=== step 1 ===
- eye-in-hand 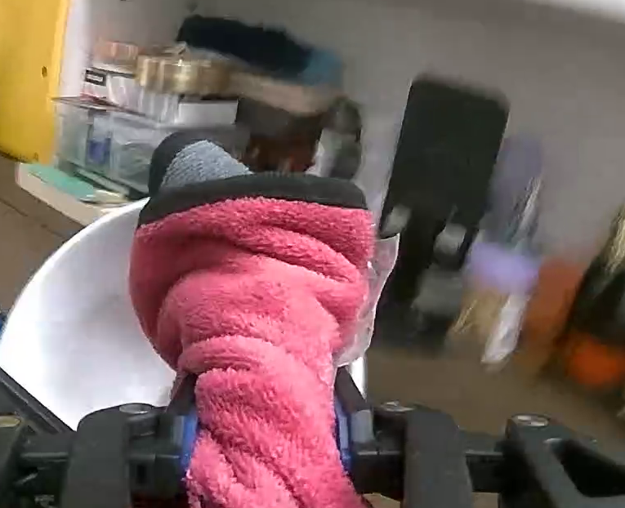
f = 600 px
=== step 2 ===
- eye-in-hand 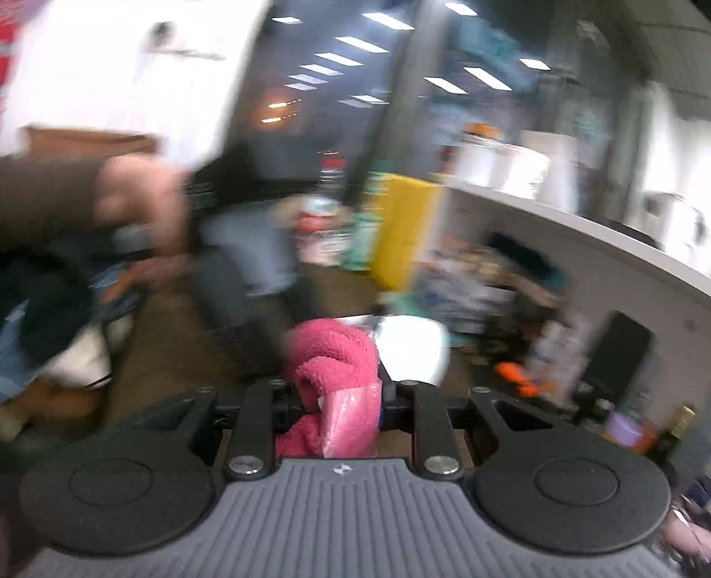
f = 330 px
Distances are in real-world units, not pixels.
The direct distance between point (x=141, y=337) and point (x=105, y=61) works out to 35.0 in.
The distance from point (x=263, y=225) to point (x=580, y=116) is 75.8 in.
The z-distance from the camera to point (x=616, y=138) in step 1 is 16.9 in.
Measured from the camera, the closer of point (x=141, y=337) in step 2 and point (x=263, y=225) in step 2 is point (x=263, y=225) in step 2.
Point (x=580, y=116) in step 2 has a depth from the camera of 50.1 in.
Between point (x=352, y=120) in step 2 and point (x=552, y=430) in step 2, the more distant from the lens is point (x=352, y=120) in step 2.
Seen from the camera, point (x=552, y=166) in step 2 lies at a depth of 18.1 in.
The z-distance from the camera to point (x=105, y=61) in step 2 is 22.8 in.
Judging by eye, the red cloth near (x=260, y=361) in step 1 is 4.2 in from the camera.
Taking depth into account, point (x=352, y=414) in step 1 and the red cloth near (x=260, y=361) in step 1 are 0.8 in apart.
